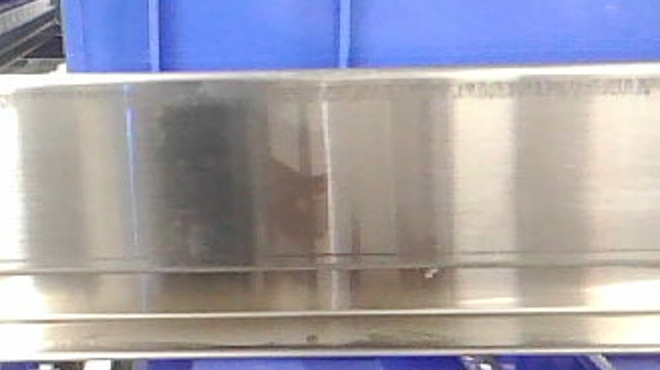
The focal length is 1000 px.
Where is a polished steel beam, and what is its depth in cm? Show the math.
Location: (640, 208)
Edge pixels: (185, 75), (189, 350)
Size in pixels = sqrt((189 - 185)**2 + (350 - 75)**2) = 275 px
Actual size ~ 9.6 cm
Distance from the camera = focal length * actual size / size in pixels = 1000 * 9.6 / 275 = 34.9 cm
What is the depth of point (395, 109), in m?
0.32
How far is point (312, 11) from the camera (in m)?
0.35
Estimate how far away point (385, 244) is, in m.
0.34
